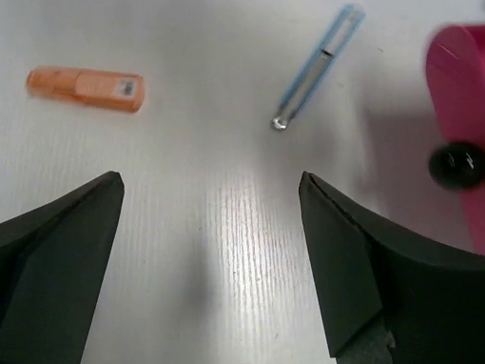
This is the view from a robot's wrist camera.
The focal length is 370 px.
Query: Align with the orange marker @ x=109, y=90: left or right?
A. right B. left
Result: B
Query: Align with the round black knob @ x=458, y=166: left or right?
A. right B. left
Result: A
Query: Align with the blue pen @ x=346, y=23: left or right?
A. left B. right
Result: B
